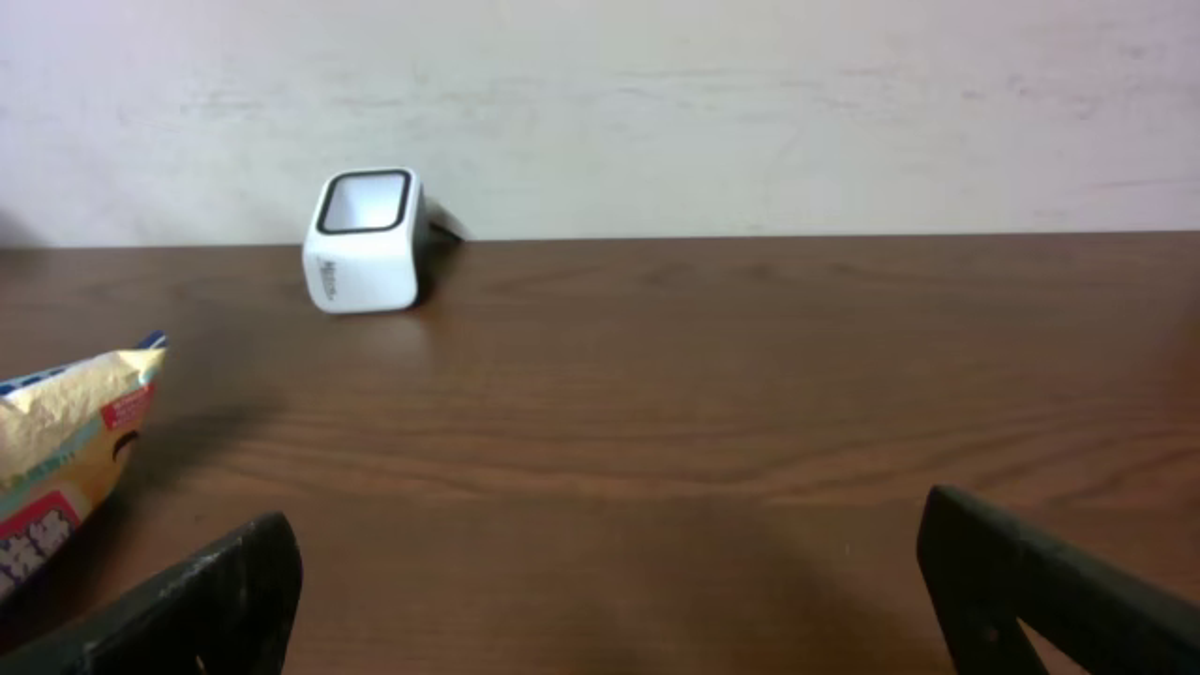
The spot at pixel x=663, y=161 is 7.7 cm above the tabletop.
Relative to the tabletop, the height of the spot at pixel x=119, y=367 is 8.1 cm.
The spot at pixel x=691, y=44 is 17.5 cm above the tabletop.
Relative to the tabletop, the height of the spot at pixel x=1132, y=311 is 0.0 cm.
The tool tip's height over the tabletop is 16.2 cm.
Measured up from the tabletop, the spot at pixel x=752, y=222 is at 1.7 cm.
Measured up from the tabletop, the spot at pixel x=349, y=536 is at 0.0 cm.
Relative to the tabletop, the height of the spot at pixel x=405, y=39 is 18.8 cm.
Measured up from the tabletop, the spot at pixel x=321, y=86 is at 15.3 cm.
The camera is 24.2 cm above the tabletop.
